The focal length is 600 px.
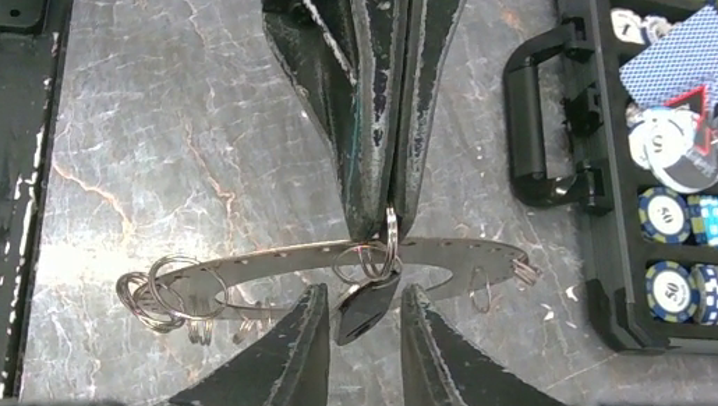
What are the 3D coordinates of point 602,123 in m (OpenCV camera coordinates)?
(0.167, -0.054, 0.409)

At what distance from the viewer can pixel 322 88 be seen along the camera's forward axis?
0.542 ft

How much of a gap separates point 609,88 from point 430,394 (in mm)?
388

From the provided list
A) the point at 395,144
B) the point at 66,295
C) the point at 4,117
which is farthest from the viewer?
the point at 4,117

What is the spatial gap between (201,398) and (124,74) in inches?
14.83

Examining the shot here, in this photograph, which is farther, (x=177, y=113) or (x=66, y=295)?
(x=177, y=113)

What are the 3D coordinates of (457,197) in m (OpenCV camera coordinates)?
(0.071, -0.004, 0.432)

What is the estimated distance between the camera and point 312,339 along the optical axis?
10.8 centimetres

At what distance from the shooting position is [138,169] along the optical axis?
0.39 meters

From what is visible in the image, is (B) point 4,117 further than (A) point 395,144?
Yes

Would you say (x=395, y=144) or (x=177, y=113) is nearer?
(x=395, y=144)

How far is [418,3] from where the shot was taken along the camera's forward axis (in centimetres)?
13.4

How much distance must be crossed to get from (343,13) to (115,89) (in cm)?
30.3

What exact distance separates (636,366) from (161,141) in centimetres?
36.1

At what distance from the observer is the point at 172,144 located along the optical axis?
401mm

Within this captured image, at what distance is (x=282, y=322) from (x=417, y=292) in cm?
3.5

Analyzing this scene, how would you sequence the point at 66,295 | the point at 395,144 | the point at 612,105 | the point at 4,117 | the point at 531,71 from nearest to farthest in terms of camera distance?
the point at 395,144 < the point at 66,295 < the point at 4,117 < the point at 612,105 < the point at 531,71

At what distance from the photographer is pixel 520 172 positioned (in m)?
0.43

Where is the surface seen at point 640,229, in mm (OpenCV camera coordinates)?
(183, 17, 386)

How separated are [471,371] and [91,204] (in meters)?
0.34

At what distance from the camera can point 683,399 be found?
41.3cm

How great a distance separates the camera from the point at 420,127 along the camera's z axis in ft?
0.46

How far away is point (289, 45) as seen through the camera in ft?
0.56
